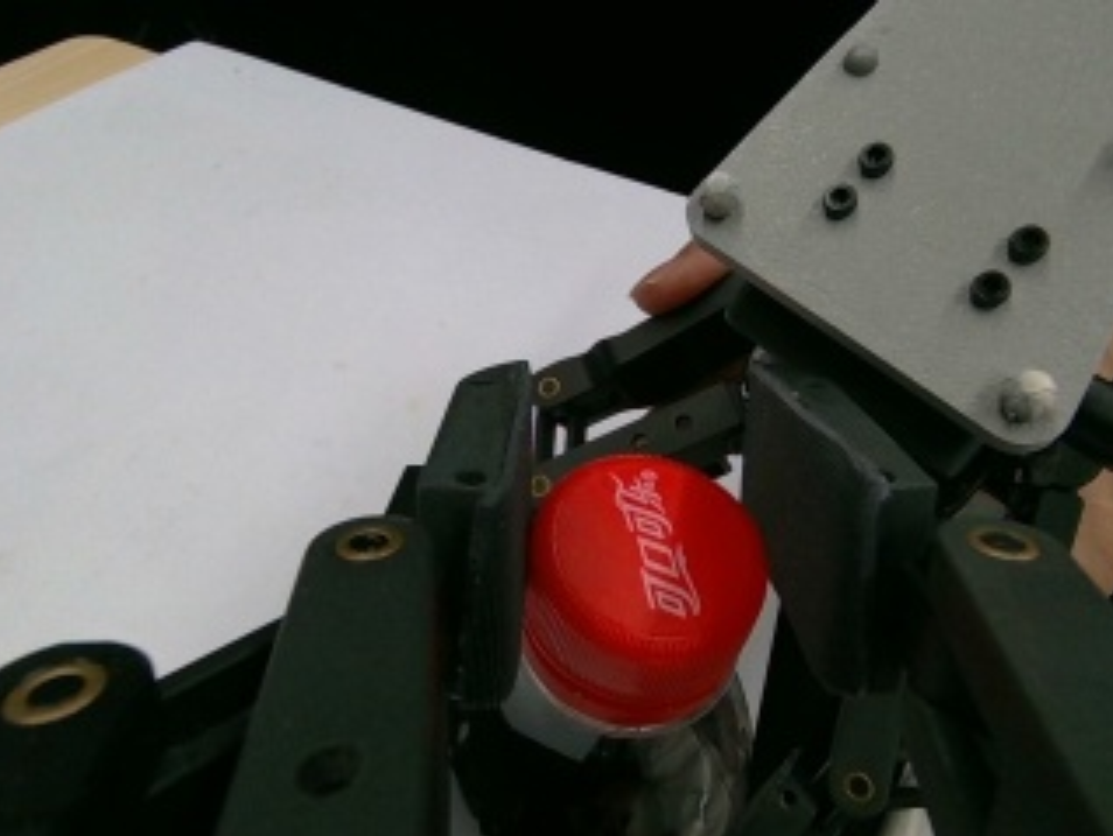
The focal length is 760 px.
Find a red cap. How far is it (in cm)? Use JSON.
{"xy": [645, 578], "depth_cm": 9.6}
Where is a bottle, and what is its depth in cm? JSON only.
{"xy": [600, 690], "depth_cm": 9.7}
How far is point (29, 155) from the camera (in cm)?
43.2
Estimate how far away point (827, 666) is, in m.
0.08
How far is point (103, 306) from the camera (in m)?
0.37
